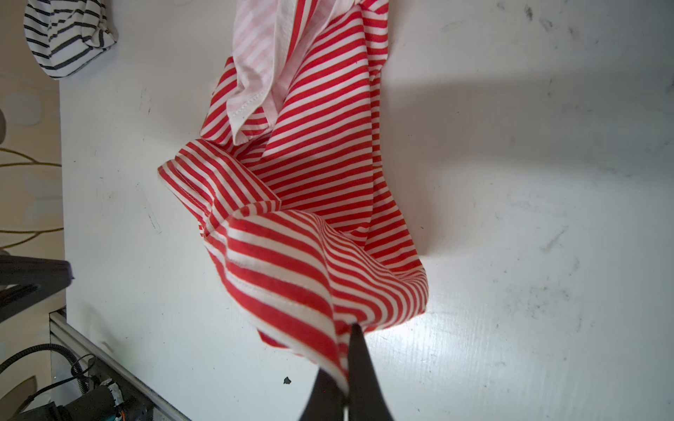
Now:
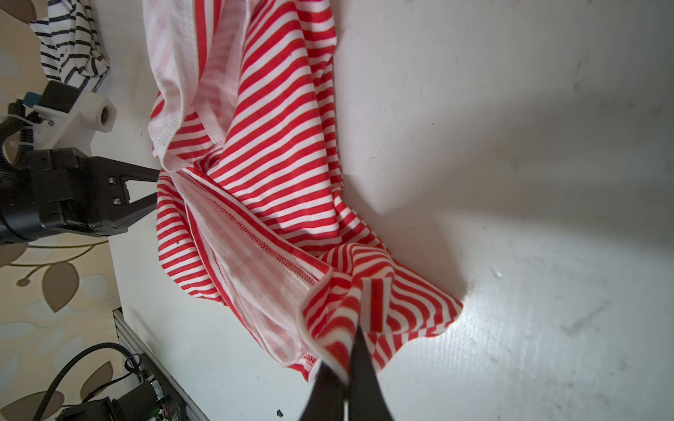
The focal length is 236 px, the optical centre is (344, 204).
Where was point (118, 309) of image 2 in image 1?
[57, 311]
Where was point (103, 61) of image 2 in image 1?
[111, 35]
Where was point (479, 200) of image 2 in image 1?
[488, 164]
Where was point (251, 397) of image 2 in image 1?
[252, 372]
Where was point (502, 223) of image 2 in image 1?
[503, 179]
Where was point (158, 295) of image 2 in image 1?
[136, 281]
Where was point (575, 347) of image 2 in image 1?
[548, 260]
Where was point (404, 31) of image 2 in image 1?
[441, 48]
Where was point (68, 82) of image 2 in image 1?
[63, 49]
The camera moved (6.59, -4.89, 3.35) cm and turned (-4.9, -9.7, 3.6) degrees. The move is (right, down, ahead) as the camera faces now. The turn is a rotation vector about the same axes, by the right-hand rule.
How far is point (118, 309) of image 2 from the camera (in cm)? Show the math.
In image 1: (57, 311)
Lens distortion: small, but non-square pixels can throw off triangulation
Depth by eye ≈ 65.8 cm
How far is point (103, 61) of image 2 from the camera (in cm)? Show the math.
In image 1: (111, 35)
Lens distortion: small, but non-square pixels can throw off triangulation
Depth by eye ≈ 37.7 cm
